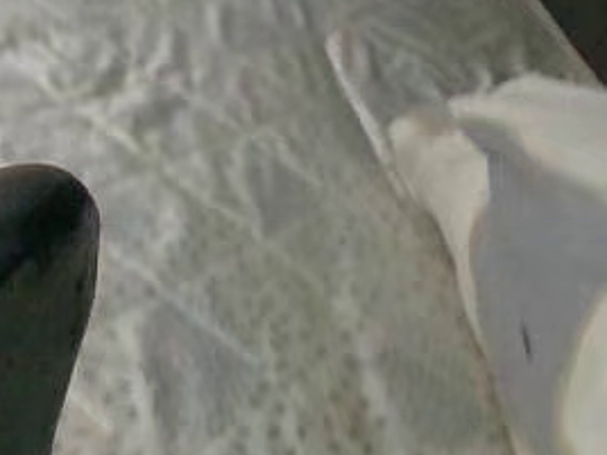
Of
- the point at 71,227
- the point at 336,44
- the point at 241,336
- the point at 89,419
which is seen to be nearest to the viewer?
the point at 71,227

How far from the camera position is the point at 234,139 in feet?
2.398

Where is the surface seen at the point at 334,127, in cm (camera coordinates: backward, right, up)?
(-78.7, 2.7, 8.5)

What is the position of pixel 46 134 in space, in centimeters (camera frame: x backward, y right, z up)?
(-66.6, -18.4, 6.7)

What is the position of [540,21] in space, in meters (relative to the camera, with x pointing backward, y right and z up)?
(-1.096, 0.288, 0.250)

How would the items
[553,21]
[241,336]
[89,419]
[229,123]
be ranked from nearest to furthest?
[89,419] → [241,336] → [229,123] → [553,21]

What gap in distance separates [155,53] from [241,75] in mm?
77

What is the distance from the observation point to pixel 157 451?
485 mm

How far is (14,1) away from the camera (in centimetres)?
80.2

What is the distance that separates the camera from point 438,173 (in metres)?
0.671

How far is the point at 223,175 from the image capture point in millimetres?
689

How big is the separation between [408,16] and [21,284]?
964 mm

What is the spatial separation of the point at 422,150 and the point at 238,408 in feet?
0.889

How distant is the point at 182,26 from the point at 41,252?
79.2 centimetres

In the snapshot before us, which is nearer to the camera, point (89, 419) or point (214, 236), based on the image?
point (89, 419)

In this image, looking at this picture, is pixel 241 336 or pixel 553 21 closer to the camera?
pixel 241 336

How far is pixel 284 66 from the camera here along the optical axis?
843 mm

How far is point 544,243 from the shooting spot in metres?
0.545

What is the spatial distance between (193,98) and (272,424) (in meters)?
0.331

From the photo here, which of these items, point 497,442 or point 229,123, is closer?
point 497,442

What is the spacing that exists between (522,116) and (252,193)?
0.663 ft

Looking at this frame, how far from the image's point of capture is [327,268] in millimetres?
642

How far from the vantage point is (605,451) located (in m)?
0.437
